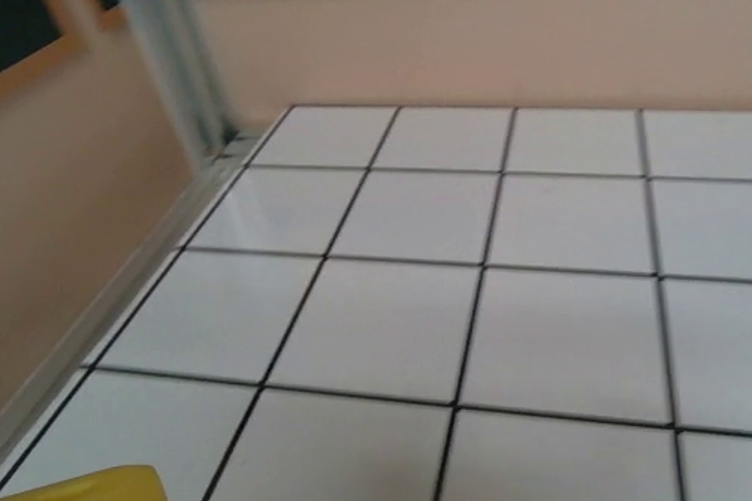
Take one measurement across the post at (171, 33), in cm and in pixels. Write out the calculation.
Actual size ≈ 5.2 cm
Endpoints: (139, 47), (198, 22)
Apparent size = √((198 − 139)² + (47 − 22)²) = 64 px
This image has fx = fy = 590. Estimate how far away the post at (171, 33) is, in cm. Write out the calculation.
Distance = focal length × actual size ÷ apparent size = 590 × 5.2 ÷ 64 = 47.9 cm
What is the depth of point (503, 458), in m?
0.258
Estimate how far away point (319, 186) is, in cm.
43.0
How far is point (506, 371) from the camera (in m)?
0.294
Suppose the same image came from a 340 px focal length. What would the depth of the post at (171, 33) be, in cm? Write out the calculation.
Distance = focal length × actual size ÷ apparent size = 340 × 5.2 ÷ 64 = 27.6 cm
